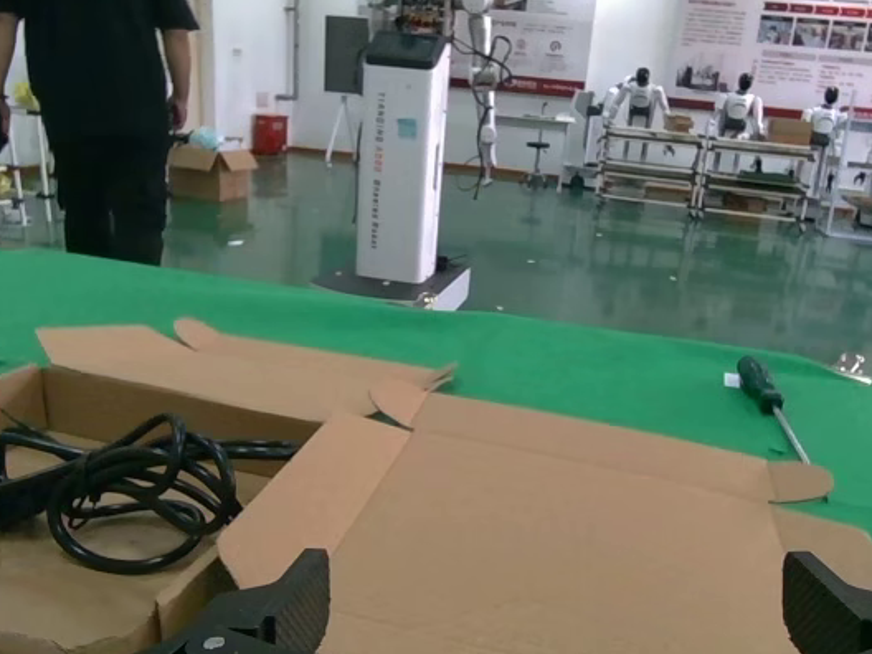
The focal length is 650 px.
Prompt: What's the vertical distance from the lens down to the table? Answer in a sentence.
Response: The camera is at 27.9 centimetres.

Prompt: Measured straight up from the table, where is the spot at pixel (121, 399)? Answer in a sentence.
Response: Its height is 3.9 centimetres.

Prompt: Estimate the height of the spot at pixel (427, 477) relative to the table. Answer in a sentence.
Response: Its height is 5.4 centimetres.

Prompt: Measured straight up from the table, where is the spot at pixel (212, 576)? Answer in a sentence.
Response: Its height is 5.2 centimetres.

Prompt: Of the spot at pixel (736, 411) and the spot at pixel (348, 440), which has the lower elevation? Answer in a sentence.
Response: It's the spot at pixel (736, 411).

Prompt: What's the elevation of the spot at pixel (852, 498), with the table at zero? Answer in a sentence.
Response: It's 0.0 centimetres up.

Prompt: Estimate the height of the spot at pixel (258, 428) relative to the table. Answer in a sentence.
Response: Its height is 3.7 centimetres.

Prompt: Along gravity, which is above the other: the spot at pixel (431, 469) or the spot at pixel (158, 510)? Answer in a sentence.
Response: The spot at pixel (431, 469) is higher.

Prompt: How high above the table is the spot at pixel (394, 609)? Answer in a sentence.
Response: Its height is 5.0 centimetres.

